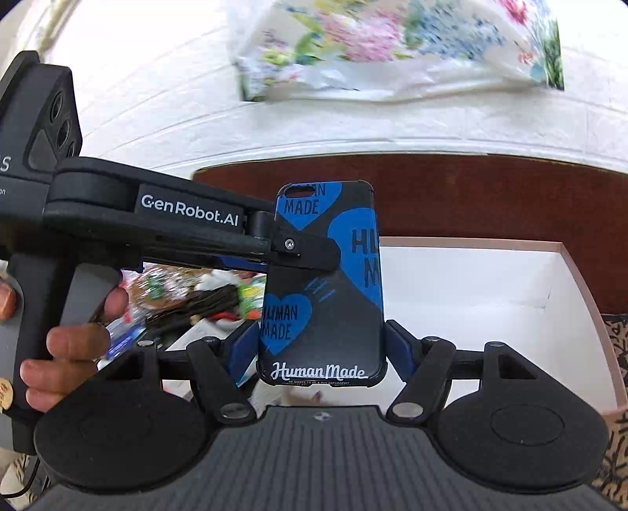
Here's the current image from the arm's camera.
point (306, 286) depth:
14 cm
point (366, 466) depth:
4 cm
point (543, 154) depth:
30 cm
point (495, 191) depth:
33 cm
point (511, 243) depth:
34 cm
